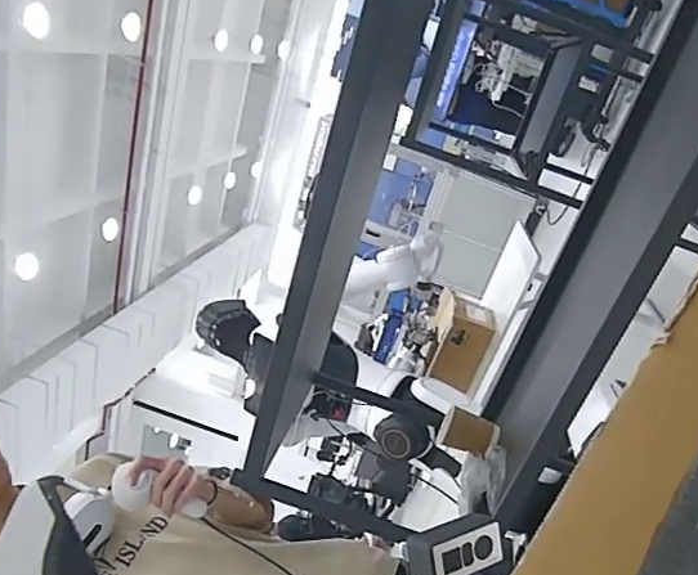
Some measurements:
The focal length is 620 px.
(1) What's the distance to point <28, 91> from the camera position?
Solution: 4.383 meters
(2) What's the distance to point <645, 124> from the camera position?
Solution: 0.766 meters
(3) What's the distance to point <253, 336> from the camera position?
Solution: 1.509 meters
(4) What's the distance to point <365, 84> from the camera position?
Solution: 0.620 meters
